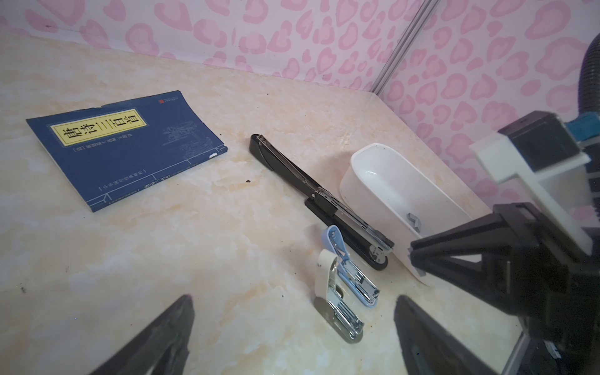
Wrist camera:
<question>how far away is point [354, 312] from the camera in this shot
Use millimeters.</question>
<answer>About 263 millimetres</answer>
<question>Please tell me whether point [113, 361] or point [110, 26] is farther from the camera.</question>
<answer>Point [110, 26]</answer>
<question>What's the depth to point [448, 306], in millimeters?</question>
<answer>About 323 millimetres</answer>
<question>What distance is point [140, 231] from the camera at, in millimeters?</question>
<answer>About 231 millimetres</answer>
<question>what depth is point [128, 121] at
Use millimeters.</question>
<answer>About 293 millimetres</answer>
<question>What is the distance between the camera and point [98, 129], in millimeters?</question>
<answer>About 269 millimetres</answer>
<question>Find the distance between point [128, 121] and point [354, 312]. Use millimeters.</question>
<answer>About 387 millimetres</answer>
